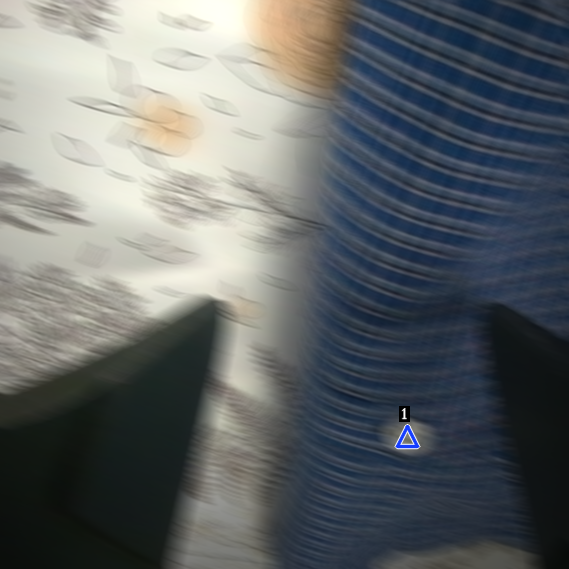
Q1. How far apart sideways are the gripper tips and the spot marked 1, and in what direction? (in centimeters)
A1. For the spot marked 1: 1.7 cm to the right.

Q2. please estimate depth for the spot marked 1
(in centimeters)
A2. 16.5 cm from the camera.

